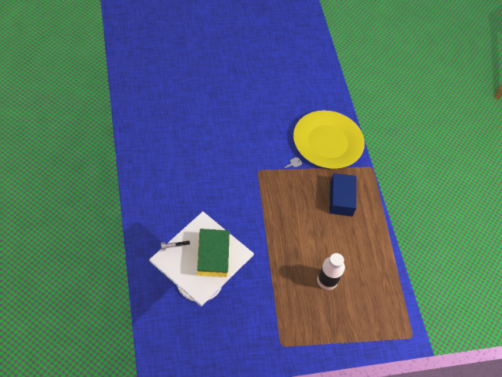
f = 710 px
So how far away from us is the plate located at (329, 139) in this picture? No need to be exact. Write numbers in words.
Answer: one hundred eighty-five centimetres
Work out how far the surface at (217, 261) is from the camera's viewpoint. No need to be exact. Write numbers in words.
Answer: one hundred forty-seven centimetres
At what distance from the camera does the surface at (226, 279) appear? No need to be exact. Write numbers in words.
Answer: one hundred forty-eight centimetres
